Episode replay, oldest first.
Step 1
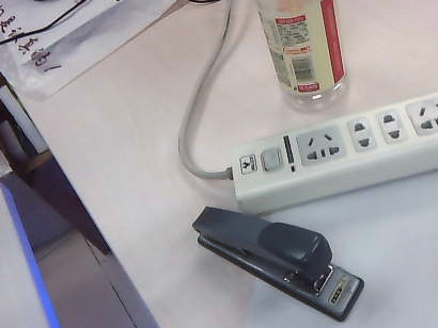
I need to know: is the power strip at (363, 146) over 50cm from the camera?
No
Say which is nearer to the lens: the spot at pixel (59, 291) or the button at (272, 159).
The button at (272, 159)
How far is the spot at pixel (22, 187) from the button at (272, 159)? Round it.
Around 100cm
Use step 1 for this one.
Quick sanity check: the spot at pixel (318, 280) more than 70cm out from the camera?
No
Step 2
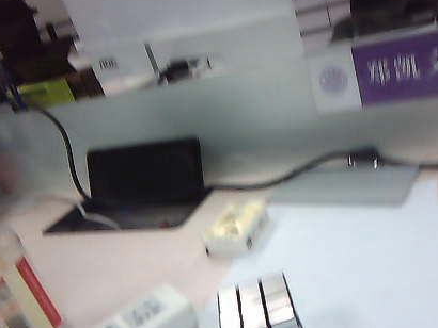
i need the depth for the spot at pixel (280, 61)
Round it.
Around 64cm
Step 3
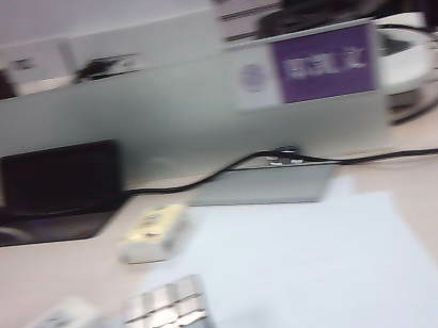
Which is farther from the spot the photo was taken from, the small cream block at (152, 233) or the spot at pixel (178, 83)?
The spot at pixel (178, 83)
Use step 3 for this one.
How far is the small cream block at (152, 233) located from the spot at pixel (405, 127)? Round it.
Around 38cm
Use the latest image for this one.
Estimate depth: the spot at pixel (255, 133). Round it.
Around 67cm
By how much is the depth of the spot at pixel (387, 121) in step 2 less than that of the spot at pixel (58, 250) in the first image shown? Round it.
81cm
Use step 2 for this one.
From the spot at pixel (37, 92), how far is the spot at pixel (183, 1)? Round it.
Around 47cm
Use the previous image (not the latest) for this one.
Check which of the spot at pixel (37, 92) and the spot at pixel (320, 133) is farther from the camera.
The spot at pixel (37, 92)
